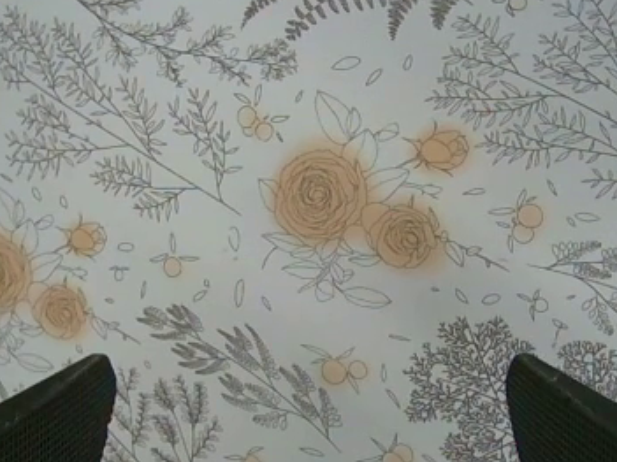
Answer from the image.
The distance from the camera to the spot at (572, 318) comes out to 27.8 cm.
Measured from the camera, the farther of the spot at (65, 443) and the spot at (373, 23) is the spot at (373, 23).
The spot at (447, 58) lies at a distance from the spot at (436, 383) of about 13.6 cm.
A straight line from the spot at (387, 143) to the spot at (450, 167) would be 2.9 cm long.
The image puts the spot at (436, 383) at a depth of 29.2 cm.
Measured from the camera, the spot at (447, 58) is 29.0 cm away.
